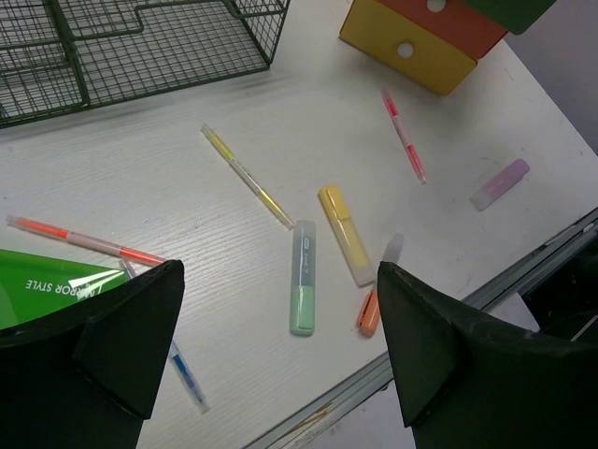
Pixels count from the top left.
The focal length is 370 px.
Input: Which side should I shove the green top drawer at x=511, y=21 from, right or left, so it slides out of the frame across the more distant side edge?
Output: Right.
Input: If a conveyor moved the yellow highlighter at x=331, y=196 sideways until it reached the gripper, would it carry the yellow highlighter at x=331, y=196 right or left in the camera image?
Output: Left.
Input: Stitching this image onto the left end of a panorama, would the green top drawer at x=511, y=21 sit nearer the stitch line than the far edge?
Output: Yes.
Input: Seen from the wrist camera, if the yellow highlighter at x=331, y=196 were carried over to a box held by the gripper, which way would the yellow highlighter at x=331, y=196 move, right or left?
Output: Left.
